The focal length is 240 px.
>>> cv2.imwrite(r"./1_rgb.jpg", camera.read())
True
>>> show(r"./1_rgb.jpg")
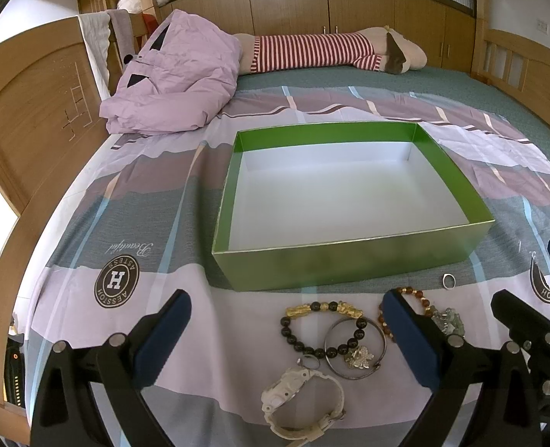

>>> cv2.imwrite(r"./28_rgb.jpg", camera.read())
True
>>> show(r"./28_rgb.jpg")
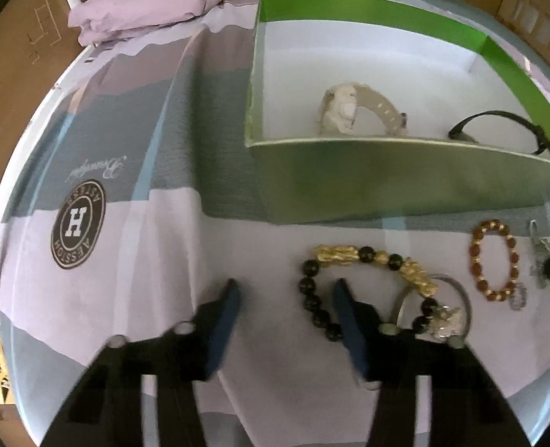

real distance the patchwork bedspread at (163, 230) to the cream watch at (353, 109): 5.4 in
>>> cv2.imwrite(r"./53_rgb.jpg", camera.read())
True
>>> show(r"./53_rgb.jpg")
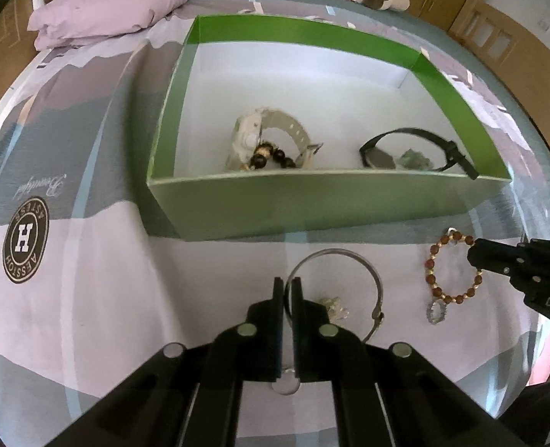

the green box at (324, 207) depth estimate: 5.0 in
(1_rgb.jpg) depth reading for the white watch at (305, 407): 6.0 in
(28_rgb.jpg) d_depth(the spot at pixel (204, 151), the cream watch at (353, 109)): 1.7 in
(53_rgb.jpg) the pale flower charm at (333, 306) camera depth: 5.5 in
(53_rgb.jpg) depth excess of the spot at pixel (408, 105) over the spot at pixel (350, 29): 2.7 in
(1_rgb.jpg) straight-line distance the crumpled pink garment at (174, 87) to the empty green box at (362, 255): 23.8 in
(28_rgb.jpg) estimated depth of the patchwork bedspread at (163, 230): 5.6 in
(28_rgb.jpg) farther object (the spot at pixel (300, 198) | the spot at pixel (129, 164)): The spot at pixel (129, 164)
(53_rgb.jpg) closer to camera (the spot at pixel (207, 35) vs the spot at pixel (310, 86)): The spot at pixel (207, 35)
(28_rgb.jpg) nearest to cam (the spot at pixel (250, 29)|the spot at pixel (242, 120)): The spot at pixel (242, 120)
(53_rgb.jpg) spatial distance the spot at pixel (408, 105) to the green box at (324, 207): 9.7 in
